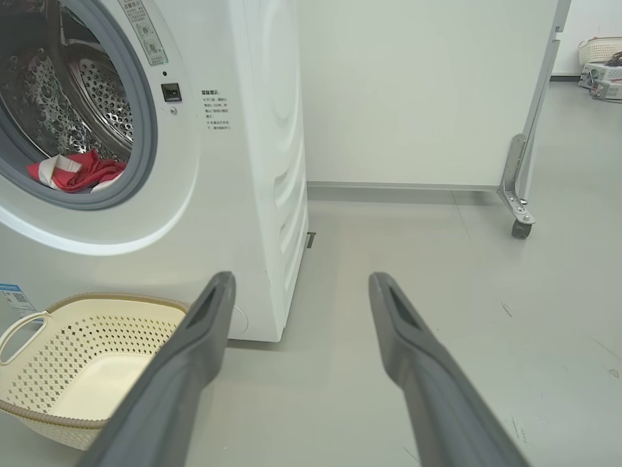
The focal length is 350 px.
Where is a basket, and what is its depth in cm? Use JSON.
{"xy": [61, 384], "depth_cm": 59.4}
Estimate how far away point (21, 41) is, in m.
0.57
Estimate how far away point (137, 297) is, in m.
0.61
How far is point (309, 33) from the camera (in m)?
0.83
